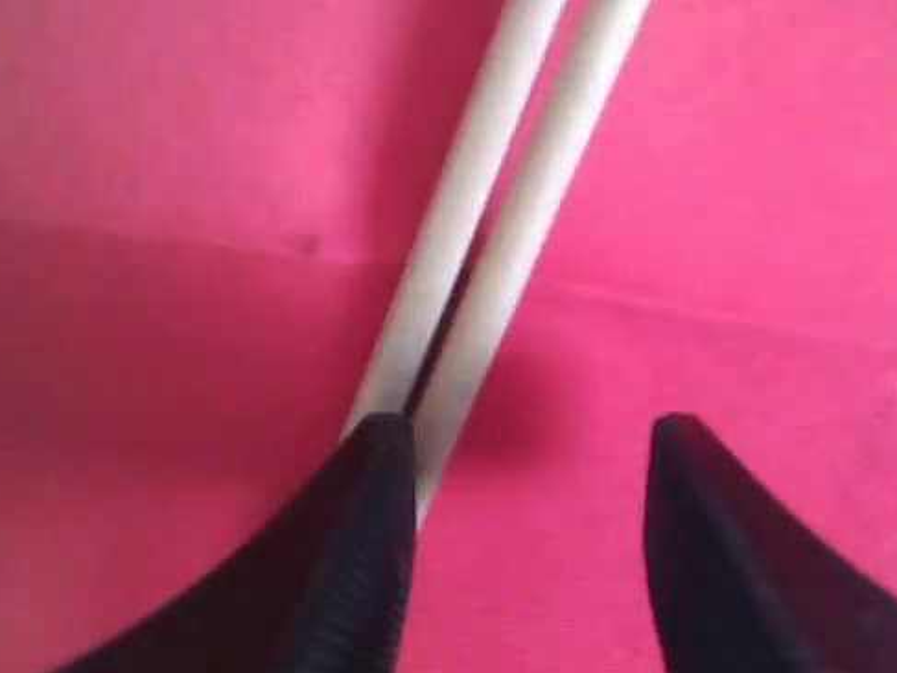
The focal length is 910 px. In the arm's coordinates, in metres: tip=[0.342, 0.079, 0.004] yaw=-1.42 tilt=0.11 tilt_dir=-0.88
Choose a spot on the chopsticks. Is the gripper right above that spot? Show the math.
Chopsticks: at (507, 98)
Going straight down, the gripper lands at: (526, 427)
Gap right in the picture ≈ -0.004 m
Gap up in the picture ≈ 0.048 m
Picture right, in the arm's axes = (cos(yaw), sin(yaw)) = (cos(-1.42), sin(-1.42)) = (0.150, -0.989)
Picture up, in the arm's axes = (-sin(yaw), cos(yaw)) = (0.989, 0.150)
Move = gap right * picture right + gap up * picture up = -0.004 * (0.150, -0.989) + 0.048 * (0.989, 0.150) = (0.047, 0.011) m
Goal = tip + move = (0.342, 0.079) + (0.047, 0.011) = (0.389, 0.090) m
Distance to move = sqrt(0.047^2 + 0.011^2) = 0.048 m
Lined up (within 0.02 m)? 0.048 >= 0.02, so no
